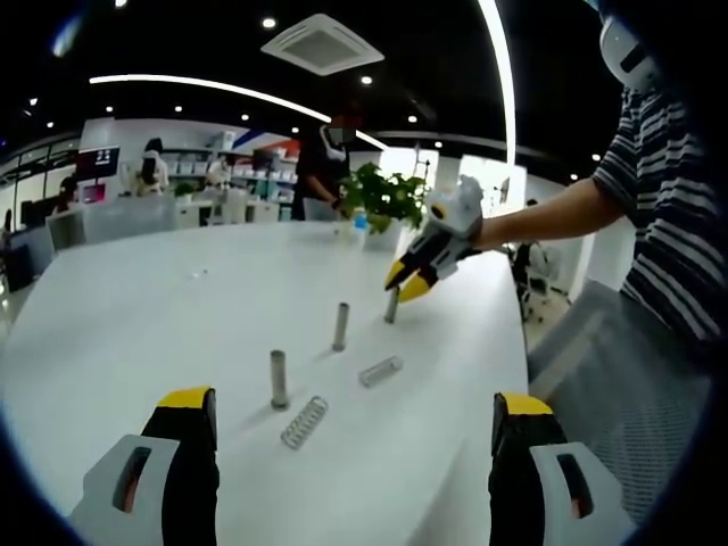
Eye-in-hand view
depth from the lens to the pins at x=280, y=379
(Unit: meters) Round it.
Depth: 0.17 m.
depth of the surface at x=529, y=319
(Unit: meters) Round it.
Depth: 2.52 m.
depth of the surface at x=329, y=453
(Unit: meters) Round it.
Depth: 0.15 m.
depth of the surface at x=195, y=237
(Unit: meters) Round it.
Depth: 0.71 m.
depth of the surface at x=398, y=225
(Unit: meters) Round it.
Depth: 0.87 m.
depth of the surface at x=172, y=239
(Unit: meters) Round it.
Depth: 0.65 m.
